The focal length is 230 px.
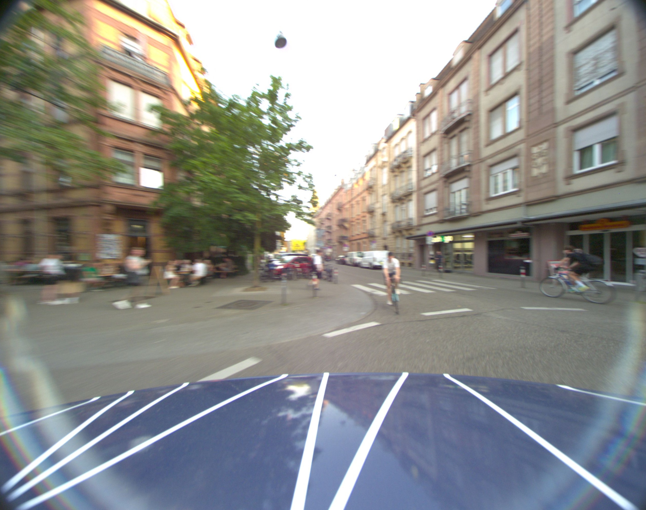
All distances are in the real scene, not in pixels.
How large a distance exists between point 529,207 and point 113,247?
75.7 feet

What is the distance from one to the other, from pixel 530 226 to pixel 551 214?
3.46 ft

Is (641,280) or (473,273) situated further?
(473,273)

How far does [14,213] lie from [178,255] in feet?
30.8

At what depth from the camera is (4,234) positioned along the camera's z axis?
48.3 ft

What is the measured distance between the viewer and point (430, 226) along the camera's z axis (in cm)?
2084

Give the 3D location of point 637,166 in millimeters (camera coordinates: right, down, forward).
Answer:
(11655, -3268, 8451)

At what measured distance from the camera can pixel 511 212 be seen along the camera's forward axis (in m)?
13.4

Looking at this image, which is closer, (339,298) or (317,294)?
(339,298)

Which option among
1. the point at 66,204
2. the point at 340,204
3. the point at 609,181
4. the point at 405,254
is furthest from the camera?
the point at 340,204

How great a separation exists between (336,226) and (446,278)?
137 ft

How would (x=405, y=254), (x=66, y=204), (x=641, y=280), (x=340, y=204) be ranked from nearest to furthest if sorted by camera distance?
1. (x=641, y=280)
2. (x=66, y=204)
3. (x=405, y=254)
4. (x=340, y=204)

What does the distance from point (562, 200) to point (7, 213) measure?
30744 mm

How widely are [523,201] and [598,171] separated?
3.14 m

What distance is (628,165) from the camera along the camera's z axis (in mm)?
8816

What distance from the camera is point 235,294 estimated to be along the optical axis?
399 inches

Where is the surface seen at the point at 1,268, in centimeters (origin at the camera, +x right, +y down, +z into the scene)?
(-1314, 58, 981)

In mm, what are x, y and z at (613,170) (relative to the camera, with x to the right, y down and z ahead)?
(11643, -3362, 9151)

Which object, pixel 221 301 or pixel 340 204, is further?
pixel 340 204

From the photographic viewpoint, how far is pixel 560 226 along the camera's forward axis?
36.5 ft

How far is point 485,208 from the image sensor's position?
49.8 feet

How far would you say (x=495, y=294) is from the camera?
372 inches

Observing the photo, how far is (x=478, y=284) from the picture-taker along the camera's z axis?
12.5m
